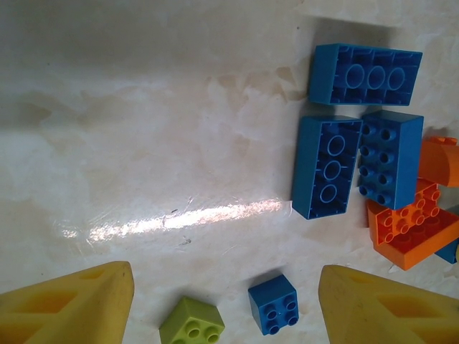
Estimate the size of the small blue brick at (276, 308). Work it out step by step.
True span ≈ 3.6 cm
Opposite edges: (265, 281), (284, 326)
Span in the image = sqrt((284 - 265)^2 + (326 - 281)^2) = 49 px
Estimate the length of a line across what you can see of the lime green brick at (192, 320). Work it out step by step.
True span ≈ 4.0 cm
Opposite edges: (165, 320), (221, 320)
Span in the image = 221 - 165 = 56 px
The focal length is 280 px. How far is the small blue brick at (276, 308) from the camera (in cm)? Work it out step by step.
Depth = focal length * true span / span in the image = 280 * 3.6 / 49 = 20.6 cm
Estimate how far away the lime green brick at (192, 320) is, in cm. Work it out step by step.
Depth = focal length * true span / span in the image = 280 * 4.0 / 56 = 20.0 cm
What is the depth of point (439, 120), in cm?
22.7
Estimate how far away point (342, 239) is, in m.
0.234
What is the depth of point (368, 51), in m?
0.157
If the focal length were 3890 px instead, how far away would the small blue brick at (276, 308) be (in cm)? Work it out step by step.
Depth = focal length * true span / span in the image = 3890 * 3.6 / 49 = 285.8 cm
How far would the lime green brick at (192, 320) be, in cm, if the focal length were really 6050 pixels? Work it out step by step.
Depth = focal length * true span / span in the image = 6050 * 4.0 / 56 = 432.1 cm
